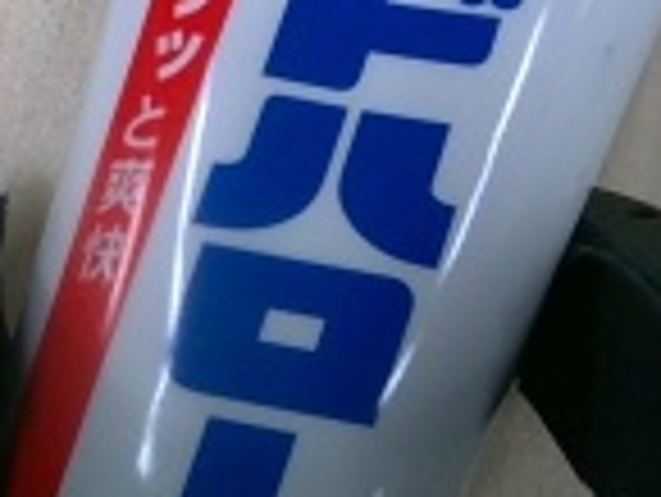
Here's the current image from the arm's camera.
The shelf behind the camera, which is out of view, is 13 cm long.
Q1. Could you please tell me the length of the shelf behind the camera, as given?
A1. The shelf behind the camera is given as 13 cm long.

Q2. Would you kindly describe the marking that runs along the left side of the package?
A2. It is a red stripe with white Japanese characters printed on it.

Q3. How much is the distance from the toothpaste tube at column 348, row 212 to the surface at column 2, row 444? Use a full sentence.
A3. The direct distance between the toothpaste tube at column 348, row 212 and the surface at column 2, row 444 works out to 3.4 cm.

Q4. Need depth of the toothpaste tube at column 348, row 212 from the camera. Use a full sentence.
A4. Relative to the camera, the toothpaste tube at column 348, row 212 sits at a depth of 7.4 cm.

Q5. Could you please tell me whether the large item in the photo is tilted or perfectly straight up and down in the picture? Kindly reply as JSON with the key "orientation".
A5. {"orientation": "tilted"}

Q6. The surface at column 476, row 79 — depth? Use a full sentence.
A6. The distance between the camera and the surface at column 476, row 79 comes out to 7.5 cm.

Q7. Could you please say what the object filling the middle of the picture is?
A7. It looks like a glossy tube or similar package with Japanese lettering on it, possibly toothpaste.

